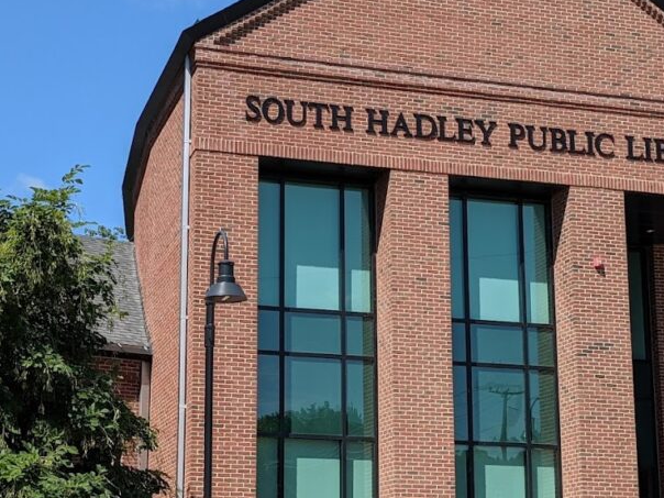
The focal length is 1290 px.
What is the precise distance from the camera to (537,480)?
72.7 ft

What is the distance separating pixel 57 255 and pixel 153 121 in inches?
264

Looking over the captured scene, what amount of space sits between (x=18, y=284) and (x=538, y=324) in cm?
951

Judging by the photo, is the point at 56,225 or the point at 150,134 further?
the point at 150,134

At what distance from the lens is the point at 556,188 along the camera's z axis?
23.1 meters

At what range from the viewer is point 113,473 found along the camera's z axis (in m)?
18.6

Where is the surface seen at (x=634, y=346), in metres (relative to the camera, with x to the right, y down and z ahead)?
(5.80, 1.88, 24.82)

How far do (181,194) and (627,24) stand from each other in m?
9.04

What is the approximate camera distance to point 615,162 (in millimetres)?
23253

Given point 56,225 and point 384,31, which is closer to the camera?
point 56,225

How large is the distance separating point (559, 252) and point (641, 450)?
14.3ft

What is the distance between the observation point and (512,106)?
900 inches

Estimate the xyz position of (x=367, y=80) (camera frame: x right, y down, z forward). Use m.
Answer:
(0.61, -2.86, 22.02)

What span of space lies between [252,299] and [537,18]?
7.65 meters

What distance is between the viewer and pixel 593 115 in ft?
76.5

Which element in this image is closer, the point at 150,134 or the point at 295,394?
the point at 295,394

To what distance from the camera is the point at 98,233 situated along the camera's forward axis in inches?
767

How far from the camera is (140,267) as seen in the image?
2733cm

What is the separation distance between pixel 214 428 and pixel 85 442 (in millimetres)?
2244

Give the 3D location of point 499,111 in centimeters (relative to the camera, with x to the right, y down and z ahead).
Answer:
(294, -241, 2274)

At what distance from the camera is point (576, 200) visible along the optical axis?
22822 mm
